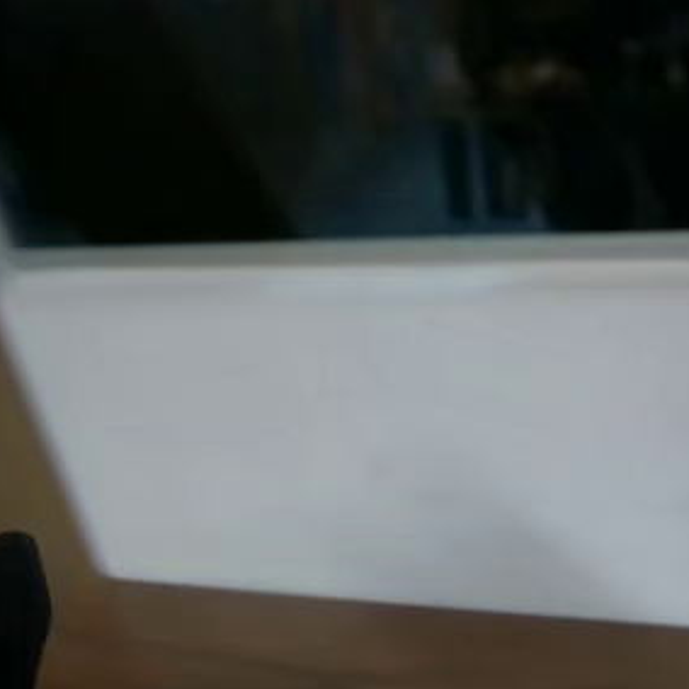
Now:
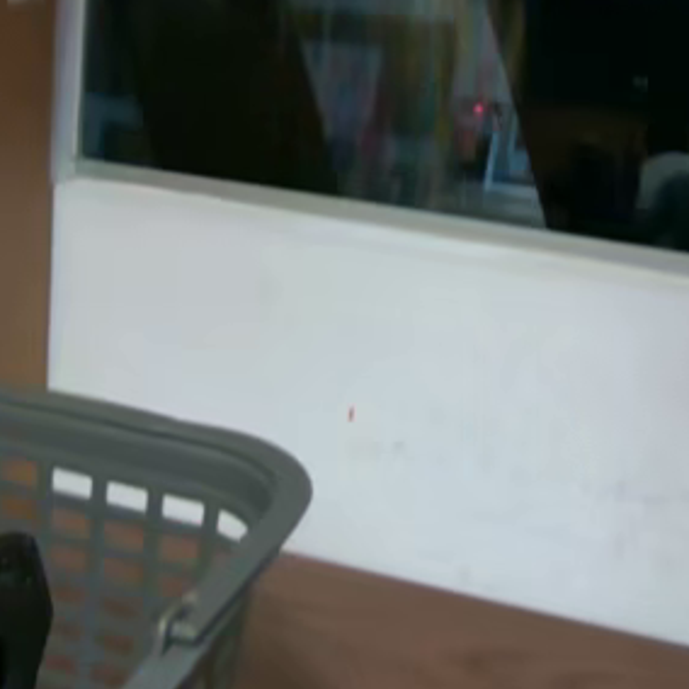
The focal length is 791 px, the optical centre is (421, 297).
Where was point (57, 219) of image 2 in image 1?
[10, 326]
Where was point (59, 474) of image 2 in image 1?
out of view
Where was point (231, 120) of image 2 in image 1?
[152, 178]
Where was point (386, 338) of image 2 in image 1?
[396, 387]
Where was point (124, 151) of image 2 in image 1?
[53, 233]
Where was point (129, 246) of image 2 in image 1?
[94, 340]
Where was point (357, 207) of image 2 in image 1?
[324, 249]
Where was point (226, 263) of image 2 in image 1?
[200, 340]
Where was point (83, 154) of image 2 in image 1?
[14, 244]
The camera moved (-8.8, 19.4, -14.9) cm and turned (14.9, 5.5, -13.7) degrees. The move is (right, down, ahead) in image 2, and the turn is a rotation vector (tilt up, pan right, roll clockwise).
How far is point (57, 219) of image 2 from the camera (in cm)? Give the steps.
Same point in image 1: (10, 326)
Lens distortion: small
Without the rotation = (10, 326) rotated by (-14.9, -5.5, 13.7) degrees = (-126, 426)
Disparity in y = 426 - 219 = 207 px
Pixels from centre = 426 - 297 = 129 px
Depth = (focal length × move down - pixels from centre × move ahead) / disparity = (791 × 19.4 - 129 × (-14.9)) / 207 = (15345.4 - (-1922.1)) / 207 = 17267.5 / 207 = 83.4 cm
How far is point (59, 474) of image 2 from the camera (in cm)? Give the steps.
Same point in image 1: out of view, so can't triangulate
Estimated depth ≈ 48.3 cm
